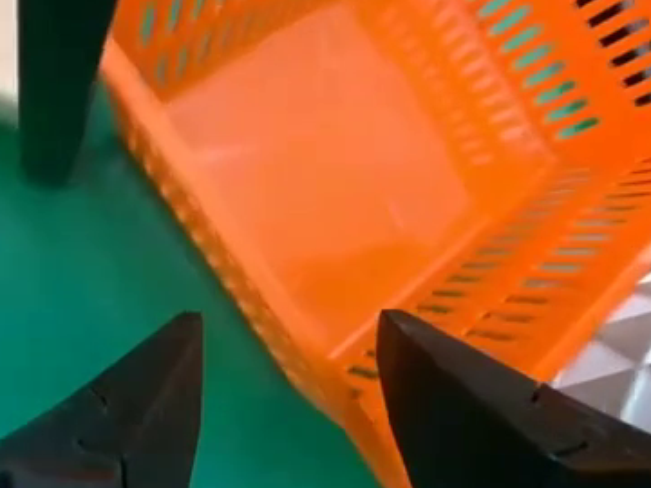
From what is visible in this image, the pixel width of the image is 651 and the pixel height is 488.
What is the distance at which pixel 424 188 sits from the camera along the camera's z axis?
0.19 metres

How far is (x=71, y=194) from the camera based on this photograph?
0.14 metres

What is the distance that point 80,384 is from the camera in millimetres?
134

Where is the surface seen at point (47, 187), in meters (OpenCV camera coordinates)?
(-0.067, -0.014, 0.134)

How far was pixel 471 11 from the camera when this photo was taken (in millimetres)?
204

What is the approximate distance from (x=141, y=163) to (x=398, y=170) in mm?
78

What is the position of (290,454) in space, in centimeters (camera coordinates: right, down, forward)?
(-1.0, 5.6, 15.6)

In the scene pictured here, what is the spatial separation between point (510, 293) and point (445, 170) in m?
0.05

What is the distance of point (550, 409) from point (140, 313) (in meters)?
0.10

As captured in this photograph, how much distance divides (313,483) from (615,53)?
149 millimetres

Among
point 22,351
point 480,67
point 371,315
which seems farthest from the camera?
point 480,67

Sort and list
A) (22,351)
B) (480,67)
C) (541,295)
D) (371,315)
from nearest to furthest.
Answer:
(22,351) → (541,295) → (371,315) → (480,67)

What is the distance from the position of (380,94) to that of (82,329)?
0.11m

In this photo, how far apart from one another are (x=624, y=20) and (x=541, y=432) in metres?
0.15

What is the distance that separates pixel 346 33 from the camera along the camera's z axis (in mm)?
181

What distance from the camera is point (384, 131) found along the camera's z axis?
0.600 ft

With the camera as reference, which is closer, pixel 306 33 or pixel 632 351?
pixel 632 351

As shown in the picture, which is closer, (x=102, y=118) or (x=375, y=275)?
(x=102, y=118)

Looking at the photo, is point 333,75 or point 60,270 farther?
point 333,75

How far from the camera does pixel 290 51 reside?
0.559 feet

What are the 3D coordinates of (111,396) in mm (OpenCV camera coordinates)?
(-26, 18, 68)

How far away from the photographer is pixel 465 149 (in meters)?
0.20

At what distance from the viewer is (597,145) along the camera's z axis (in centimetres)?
20.0
